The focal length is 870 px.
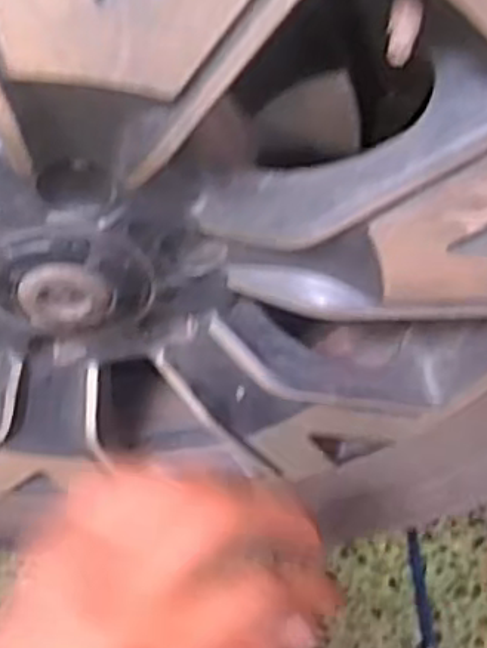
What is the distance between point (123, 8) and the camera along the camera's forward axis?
0.288 meters

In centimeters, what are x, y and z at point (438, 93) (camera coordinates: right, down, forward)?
(7.4, -8.7, 35.7)

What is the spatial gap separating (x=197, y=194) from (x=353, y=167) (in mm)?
74

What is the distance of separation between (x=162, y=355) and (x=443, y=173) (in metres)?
0.206

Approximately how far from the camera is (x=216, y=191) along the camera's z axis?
41.0 centimetres

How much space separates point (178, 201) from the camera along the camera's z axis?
415mm

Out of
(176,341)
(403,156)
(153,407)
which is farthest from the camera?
(153,407)

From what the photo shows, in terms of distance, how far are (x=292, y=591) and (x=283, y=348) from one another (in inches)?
8.18

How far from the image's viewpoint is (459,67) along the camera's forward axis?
13.86 inches

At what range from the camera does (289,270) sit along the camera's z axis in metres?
0.436

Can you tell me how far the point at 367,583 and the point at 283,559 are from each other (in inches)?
24.58

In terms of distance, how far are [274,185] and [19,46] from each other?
0.455 feet

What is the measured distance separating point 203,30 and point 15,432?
1.059 feet

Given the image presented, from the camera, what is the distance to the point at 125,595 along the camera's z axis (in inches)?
11.71

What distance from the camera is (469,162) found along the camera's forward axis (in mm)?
358

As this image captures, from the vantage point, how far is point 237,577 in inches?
11.73

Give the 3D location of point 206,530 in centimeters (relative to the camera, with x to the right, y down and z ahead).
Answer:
(-1.3, 7.3, 30.4)

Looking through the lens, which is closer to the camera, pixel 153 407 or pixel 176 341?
pixel 176 341

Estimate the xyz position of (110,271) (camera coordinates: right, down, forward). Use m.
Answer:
(-0.066, -0.025, 0.430)

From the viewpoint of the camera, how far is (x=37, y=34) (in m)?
0.292

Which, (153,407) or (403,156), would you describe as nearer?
(403,156)

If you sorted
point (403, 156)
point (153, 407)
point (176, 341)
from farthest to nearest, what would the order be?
point (153, 407), point (176, 341), point (403, 156)
